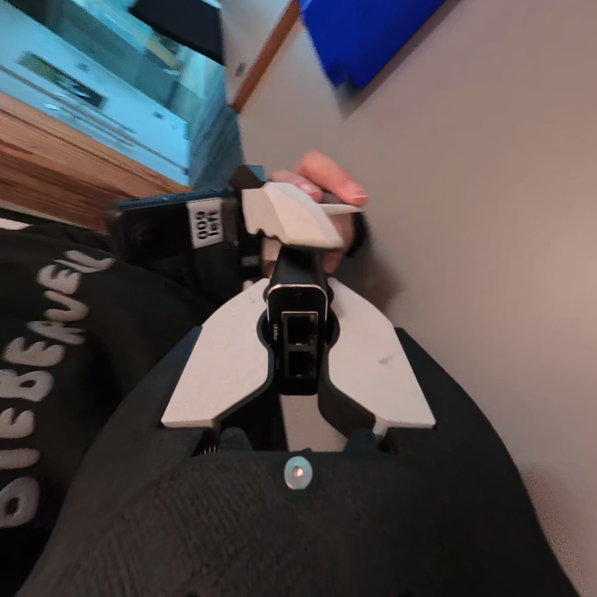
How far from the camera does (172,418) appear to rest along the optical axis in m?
0.064

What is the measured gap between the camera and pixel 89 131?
3177 millimetres

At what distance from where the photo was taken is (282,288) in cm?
8.6

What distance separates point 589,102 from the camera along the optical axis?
0.496ft

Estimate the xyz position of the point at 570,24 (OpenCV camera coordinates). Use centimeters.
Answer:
(18.1, -18.2, 16.6)

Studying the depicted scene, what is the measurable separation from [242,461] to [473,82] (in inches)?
11.94

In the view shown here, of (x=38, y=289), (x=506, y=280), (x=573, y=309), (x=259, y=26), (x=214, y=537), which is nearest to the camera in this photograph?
(x=214, y=537)

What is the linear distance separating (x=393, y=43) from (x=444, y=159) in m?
0.166

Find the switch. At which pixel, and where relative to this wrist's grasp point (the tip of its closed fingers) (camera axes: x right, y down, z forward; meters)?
(298,339), offset (0.000, 0.023, -0.052)

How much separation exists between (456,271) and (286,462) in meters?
0.184

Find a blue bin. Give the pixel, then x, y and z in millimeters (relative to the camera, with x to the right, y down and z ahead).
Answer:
[371, 39], at (75, -266, 257)

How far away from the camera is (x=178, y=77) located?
4410mm

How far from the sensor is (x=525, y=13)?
18.9 centimetres

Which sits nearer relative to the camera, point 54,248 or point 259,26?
point 54,248

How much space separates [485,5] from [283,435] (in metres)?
0.449

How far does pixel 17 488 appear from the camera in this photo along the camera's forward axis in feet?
0.675

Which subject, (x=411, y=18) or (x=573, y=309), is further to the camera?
(x=411, y=18)

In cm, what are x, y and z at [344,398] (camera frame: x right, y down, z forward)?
(1.3, 2.7, 6.9)

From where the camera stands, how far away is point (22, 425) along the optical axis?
222mm
